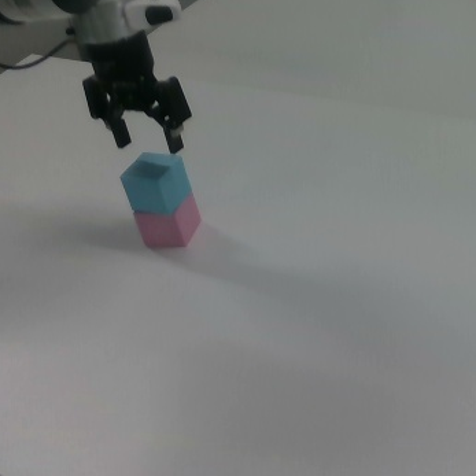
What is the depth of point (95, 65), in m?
1.04
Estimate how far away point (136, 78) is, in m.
1.05
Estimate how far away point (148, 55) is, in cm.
105.7
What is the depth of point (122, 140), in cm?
113.8
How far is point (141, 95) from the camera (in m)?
1.06
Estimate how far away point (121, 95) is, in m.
1.08
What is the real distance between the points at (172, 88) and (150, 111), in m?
0.04
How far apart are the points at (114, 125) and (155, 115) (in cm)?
9.1
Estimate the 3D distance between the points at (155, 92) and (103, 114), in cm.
10.0
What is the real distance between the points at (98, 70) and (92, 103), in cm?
8.8
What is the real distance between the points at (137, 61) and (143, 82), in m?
0.03
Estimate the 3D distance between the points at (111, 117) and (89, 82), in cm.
5.3
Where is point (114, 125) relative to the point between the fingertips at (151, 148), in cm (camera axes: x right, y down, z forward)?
-5.0, -3.2, 0.0
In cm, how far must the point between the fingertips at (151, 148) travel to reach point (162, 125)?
6.6
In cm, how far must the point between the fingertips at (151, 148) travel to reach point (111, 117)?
6.7
